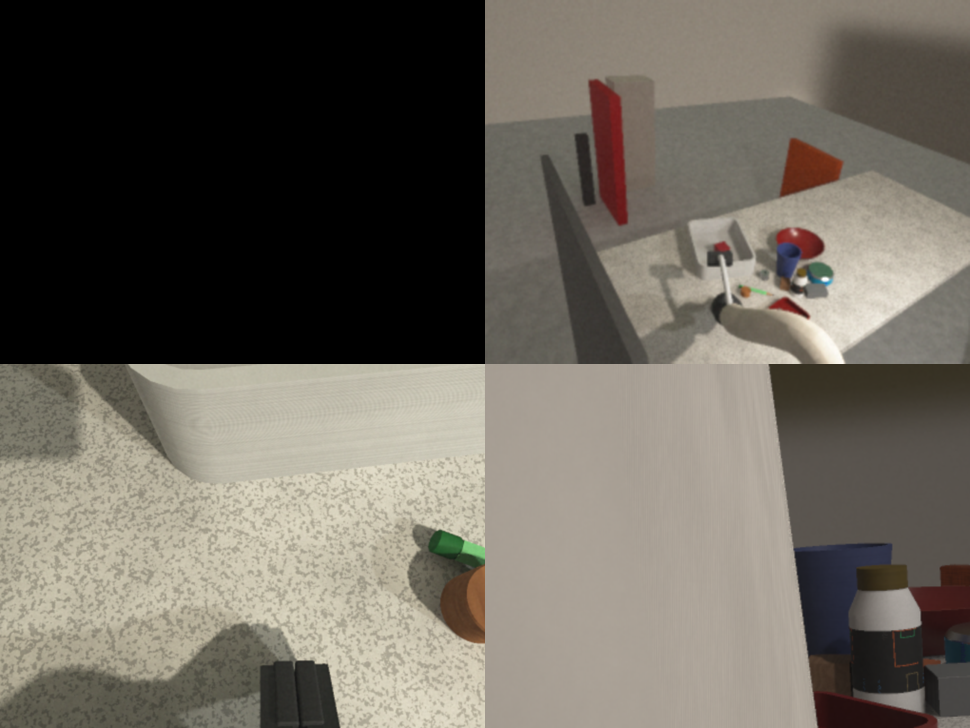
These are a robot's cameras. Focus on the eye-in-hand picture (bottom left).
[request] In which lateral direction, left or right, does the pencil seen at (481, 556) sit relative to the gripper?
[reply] right
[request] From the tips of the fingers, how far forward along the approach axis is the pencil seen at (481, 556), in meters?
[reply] 0.040
